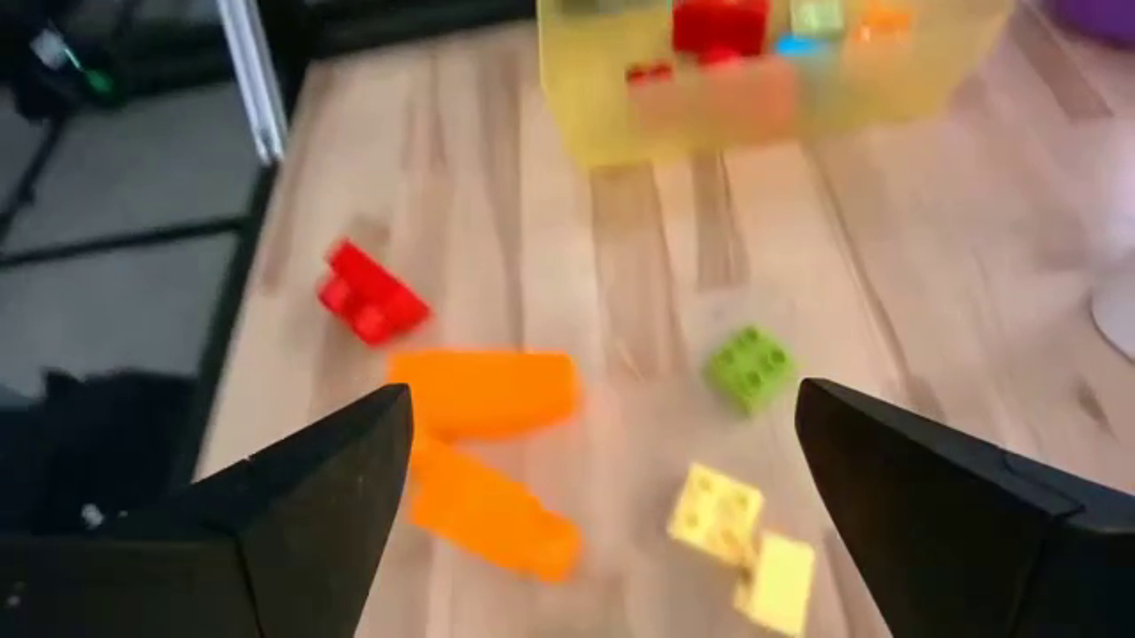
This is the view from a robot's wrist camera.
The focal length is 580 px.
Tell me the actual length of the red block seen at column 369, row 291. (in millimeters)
63 mm
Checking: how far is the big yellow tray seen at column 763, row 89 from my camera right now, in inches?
12.8 in
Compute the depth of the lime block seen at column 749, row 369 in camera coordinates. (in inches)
10.7 in
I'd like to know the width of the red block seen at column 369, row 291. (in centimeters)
3.8 cm
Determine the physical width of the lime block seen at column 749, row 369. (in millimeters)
34 mm
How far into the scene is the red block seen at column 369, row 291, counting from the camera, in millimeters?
324 mm
